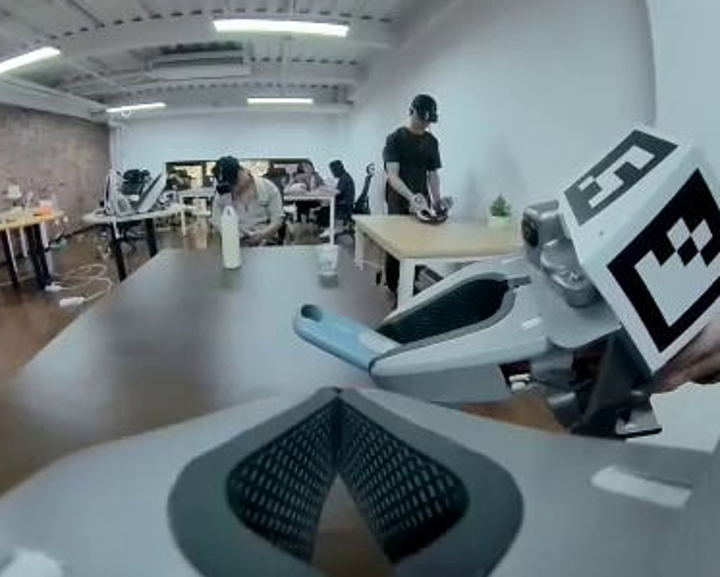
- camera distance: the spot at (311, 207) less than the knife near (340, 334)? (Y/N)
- N.
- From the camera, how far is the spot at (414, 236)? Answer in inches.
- The spot at (414, 236) sits about 62.5in away.
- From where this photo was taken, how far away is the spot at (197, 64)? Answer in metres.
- 3.194m.
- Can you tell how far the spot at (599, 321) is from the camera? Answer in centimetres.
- That's 10.7cm.
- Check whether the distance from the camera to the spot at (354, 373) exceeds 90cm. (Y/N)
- N.
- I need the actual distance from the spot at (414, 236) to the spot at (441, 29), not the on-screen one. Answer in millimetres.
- approx 2442mm
